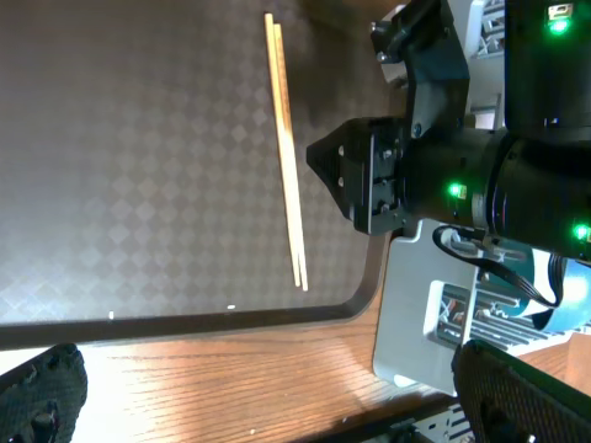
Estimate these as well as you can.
The picture puts the surface at (383, 374) at a depth of 45.7 cm.
The distance between the lens and the surface at (421, 282) is 42.6 cm.
The surface at (328, 257) lies at roughly 40.7 cm from the camera.
In this photo, of the surface at (161, 400) and the surface at (278, 247), the one closer to the camera is the surface at (161, 400).
A string stretched from the surface at (421, 282) to the surface at (278, 247) would measure 16.1 cm.
